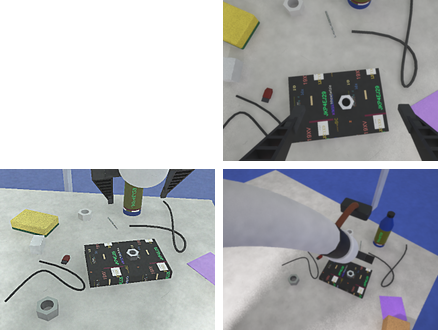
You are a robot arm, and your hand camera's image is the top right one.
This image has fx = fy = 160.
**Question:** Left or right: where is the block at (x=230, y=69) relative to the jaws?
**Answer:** Left.

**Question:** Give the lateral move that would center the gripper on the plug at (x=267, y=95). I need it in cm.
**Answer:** 16.5 centimetres left.

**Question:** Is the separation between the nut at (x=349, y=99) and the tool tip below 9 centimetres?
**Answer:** No.

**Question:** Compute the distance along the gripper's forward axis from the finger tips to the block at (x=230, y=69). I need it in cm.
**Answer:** 14.9 centimetres.

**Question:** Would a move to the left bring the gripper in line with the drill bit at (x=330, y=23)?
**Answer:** Yes.

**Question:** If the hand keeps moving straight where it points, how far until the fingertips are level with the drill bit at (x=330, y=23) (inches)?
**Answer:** 10.0 inches.

